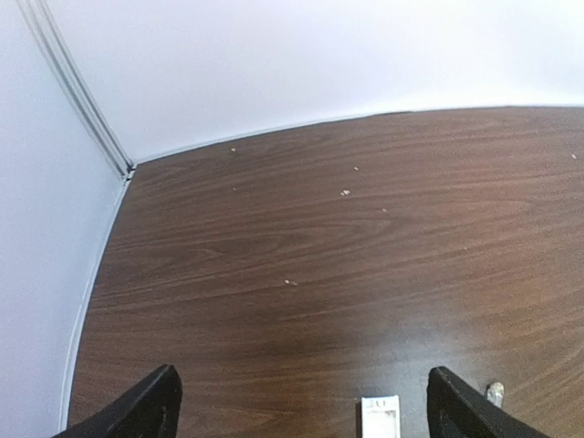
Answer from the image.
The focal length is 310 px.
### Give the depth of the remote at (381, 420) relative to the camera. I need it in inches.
8.0 in

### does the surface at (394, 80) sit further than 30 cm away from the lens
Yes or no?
yes

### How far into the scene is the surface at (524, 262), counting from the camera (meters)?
0.283 m

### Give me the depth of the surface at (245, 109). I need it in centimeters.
50.0 cm

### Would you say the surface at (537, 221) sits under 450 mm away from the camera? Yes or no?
yes

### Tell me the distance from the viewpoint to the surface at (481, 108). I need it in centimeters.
48.3 cm

